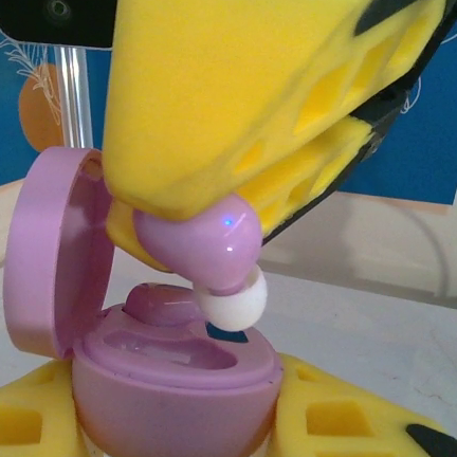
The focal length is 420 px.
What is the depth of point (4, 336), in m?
0.519
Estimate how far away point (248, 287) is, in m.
0.068
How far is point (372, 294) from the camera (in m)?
0.599
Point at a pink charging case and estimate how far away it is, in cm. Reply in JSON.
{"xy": [175, 394], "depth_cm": 6.0}
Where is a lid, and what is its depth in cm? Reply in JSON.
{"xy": [40, 293], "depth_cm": 6.3}
